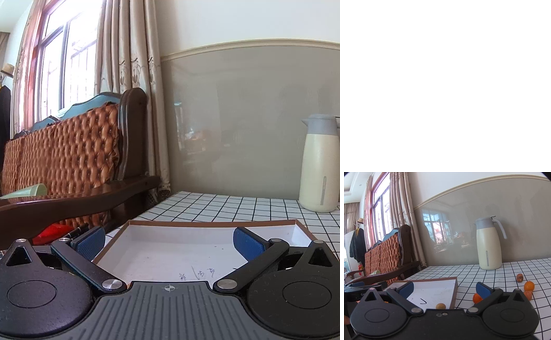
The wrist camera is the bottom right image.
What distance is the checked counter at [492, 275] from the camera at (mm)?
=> approx. 399 mm
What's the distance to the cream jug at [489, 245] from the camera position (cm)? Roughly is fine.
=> approx. 44 cm
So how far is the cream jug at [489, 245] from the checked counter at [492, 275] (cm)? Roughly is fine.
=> approx. 14 cm
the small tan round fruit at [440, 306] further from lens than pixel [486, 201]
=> nope
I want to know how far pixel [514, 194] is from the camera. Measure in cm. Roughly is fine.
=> approx. 38 cm
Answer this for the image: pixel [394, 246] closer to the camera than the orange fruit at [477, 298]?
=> nope
